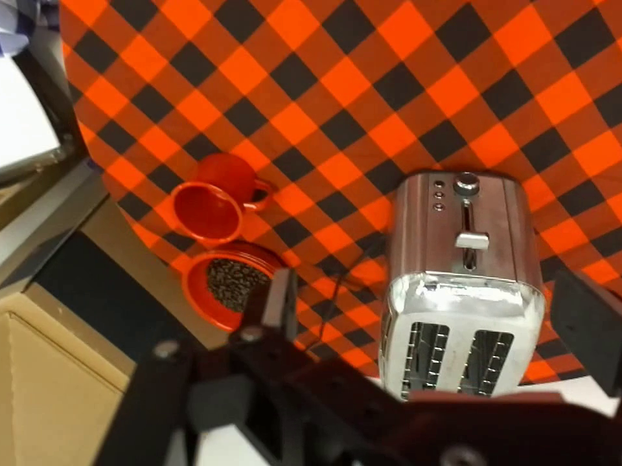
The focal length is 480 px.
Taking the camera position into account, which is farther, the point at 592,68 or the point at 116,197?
the point at 116,197

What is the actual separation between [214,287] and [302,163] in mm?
260

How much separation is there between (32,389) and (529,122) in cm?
99.4

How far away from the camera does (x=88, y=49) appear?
55.7 cm

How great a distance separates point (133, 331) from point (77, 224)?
0.262 metres

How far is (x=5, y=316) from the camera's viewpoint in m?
0.953

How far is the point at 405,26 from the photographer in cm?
46.0

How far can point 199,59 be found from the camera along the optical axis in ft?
1.748

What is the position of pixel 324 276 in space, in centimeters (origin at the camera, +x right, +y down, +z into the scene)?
(2.1, 6.6, 71.6)

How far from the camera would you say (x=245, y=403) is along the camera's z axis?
115 millimetres

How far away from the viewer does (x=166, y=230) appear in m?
0.727

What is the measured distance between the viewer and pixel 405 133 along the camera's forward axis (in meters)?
0.533

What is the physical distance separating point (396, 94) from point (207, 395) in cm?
45.3

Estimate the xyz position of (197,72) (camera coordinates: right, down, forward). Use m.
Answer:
(-0.128, -0.181, 0.544)

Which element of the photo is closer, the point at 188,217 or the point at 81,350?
the point at 188,217

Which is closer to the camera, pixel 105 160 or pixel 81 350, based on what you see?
pixel 105 160

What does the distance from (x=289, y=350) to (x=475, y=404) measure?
0.042 m

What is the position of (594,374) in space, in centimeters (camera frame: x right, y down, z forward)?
(8.1, 4.1, 13.3)

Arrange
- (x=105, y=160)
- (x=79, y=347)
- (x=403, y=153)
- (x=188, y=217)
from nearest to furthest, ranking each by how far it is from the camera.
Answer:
1. (x=403, y=153)
2. (x=188, y=217)
3. (x=105, y=160)
4. (x=79, y=347)

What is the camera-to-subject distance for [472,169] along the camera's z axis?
21.36 inches

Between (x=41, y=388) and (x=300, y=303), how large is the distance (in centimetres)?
58.4

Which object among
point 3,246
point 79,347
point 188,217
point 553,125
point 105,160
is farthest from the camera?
point 3,246

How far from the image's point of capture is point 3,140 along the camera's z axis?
1003 millimetres
